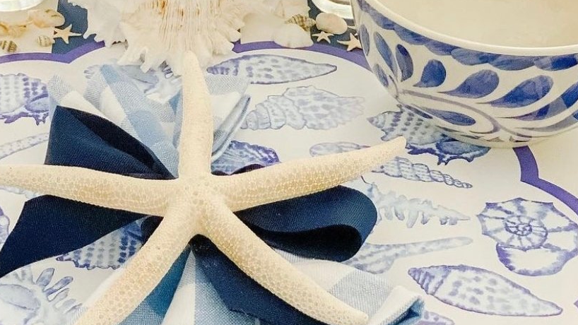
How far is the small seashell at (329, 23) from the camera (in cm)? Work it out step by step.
Edge pixels: (315, 20), (347, 28)
Real size ≈ 2.5 cm
Apparent size = √((347 - 315)² + (28 - 20)²) = 33 px
Focal length ≈ 1120 px
Depth = focal length · real size / apparent size = 1120 · 2.5 / 33 = 84.8 cm
